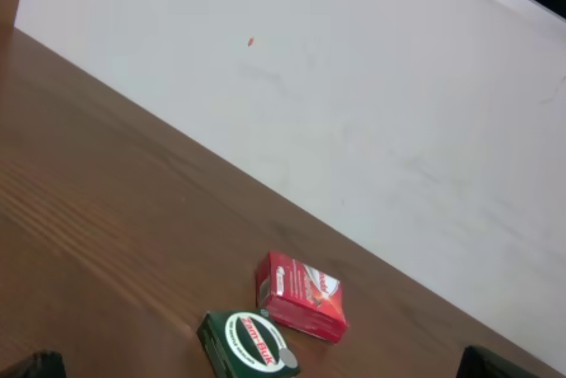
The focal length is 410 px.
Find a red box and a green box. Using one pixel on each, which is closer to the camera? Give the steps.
Red box: pixel (298, 293), depth ≈ 38.2 cm
Green box: pixel (253, 362), depth ≈ 30.1 cm
Depths: 30.1 < 38.2
Closer: green box
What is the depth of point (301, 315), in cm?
38.1
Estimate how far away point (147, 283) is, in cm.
35.1
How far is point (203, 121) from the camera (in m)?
0.627
